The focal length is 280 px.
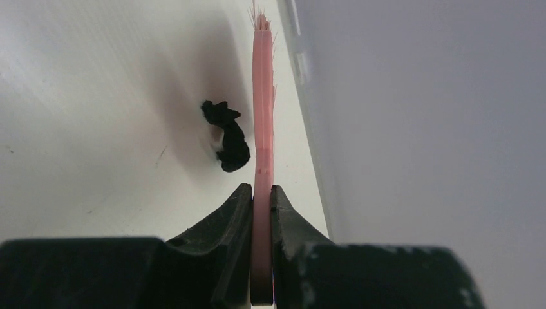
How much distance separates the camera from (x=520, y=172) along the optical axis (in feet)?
0.944

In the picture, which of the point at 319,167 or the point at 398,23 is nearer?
the point at 398,23

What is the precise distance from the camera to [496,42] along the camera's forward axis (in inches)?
9.41

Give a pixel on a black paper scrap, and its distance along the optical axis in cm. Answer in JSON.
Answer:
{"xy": [228, 138], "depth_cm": 25.6}

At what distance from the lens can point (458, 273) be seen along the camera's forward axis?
0.108 ft

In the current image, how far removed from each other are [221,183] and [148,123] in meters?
0.095

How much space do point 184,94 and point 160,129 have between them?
0.035 m

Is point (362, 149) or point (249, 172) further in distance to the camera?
point (362, 149)

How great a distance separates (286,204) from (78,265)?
0.278 feet

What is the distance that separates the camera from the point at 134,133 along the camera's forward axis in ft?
0.648

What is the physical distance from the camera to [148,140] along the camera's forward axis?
8.13 inches

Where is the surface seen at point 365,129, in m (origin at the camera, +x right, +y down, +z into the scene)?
(0.123, -0.038, 0.366)

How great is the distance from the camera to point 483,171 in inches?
12.16

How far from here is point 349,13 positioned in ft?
0.965

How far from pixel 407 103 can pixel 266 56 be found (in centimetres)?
22.6

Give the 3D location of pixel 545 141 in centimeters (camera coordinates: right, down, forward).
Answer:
(25.9, -1.5, 26.1)

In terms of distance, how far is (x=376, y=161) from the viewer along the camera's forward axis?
0.385m

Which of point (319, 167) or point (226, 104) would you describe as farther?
point (319, 167)

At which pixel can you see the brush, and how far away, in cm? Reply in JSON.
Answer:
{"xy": [262, 116], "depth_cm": 14.6}
